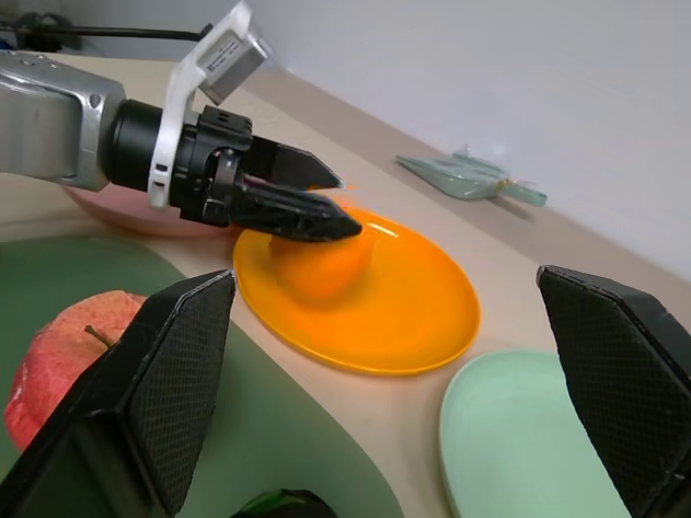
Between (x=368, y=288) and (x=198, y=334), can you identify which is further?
(x=368, y=288)

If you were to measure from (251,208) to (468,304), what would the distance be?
0.194 m

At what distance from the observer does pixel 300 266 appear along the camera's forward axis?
0.290 m

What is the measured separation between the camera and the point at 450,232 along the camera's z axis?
480 millimetres

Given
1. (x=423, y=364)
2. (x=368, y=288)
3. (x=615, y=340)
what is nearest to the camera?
(x=615, y=340)

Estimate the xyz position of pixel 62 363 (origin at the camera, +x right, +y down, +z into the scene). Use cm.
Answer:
(-10.3, 3.8, 15.6)

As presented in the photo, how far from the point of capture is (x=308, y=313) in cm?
29.9

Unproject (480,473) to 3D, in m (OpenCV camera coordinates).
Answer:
(0.072, 0.114, 0.229)

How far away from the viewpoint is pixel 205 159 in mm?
231

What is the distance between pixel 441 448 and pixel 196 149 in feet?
0.672

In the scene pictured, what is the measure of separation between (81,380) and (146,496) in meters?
0.020

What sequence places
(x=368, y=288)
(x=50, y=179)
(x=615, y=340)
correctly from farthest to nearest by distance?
(x=368, y=288)
(x=50, y=179)
(x=615, y=340)

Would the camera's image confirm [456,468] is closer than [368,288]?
Yes

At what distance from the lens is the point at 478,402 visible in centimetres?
26.9

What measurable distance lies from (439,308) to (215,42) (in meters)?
0.237

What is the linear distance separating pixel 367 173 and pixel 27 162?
40.2 centimetres

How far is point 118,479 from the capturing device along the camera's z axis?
2.30 inches

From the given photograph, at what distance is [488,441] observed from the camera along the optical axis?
0.249m

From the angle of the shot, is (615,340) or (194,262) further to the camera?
(194,262)

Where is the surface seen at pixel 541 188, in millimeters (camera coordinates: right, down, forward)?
(283, -102, 625)

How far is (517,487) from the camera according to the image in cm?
23.0

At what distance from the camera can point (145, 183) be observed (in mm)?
237

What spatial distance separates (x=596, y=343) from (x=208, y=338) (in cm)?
7.2
